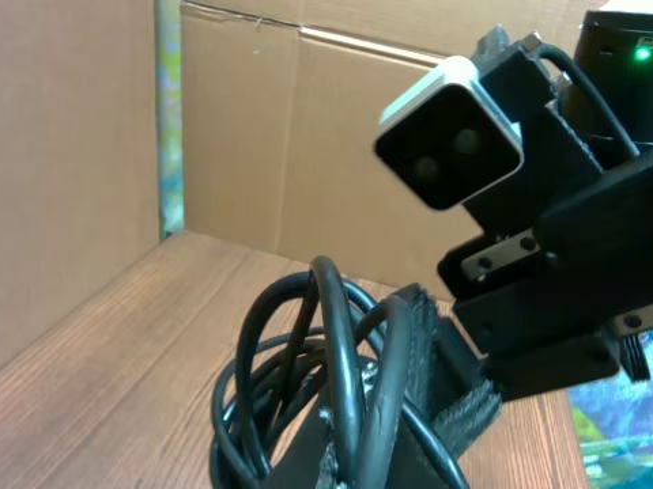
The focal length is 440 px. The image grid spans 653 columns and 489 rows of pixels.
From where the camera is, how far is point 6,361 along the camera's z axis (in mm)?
631

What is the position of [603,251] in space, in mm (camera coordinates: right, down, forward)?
(97, 3, 147)

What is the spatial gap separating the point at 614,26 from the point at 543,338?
13.4 centimetres

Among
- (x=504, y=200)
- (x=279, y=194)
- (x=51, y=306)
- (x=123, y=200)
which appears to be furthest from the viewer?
(x=279, y=194)

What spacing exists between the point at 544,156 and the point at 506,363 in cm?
8.6

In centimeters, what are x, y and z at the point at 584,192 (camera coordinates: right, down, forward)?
(8.7, -1.8, 14.2)

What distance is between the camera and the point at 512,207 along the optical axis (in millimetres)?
162

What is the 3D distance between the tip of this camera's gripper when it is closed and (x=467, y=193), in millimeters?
83

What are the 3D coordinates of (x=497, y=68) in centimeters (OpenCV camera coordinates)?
(5.2, -5.4, 13.1)

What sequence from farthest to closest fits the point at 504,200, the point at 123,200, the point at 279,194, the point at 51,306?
the point at 279,194 → the point at 123,200 → the point at 51,306 → the point at 504,200

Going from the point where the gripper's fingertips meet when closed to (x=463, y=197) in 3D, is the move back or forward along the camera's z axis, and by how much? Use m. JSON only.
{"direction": "forward", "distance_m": 0.052}

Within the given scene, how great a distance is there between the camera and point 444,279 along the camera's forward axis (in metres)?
0.19

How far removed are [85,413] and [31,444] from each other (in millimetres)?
59

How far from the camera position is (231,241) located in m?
0.96

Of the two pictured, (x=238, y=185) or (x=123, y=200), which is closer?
(x=123, y=200)

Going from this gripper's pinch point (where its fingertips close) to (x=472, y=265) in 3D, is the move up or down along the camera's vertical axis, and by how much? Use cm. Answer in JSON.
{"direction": "up", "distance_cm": 2.5}

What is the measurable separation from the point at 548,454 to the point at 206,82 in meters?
0.82

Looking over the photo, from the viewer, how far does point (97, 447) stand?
54.4 cm

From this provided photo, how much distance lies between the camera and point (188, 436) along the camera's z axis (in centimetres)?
56.8

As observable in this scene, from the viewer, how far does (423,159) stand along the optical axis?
14.3 centimetres

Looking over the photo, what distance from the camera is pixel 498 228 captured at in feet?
0.56

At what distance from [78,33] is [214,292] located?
1.430 ft

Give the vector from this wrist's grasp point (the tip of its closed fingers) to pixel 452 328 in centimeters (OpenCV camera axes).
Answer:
(4.5, 0.1, 8.3)

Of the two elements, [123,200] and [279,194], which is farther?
[279,194]

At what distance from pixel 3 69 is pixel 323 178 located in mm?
472

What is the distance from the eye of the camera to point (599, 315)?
15.9 centimetres

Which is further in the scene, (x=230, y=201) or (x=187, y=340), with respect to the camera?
(x=230, y=201)
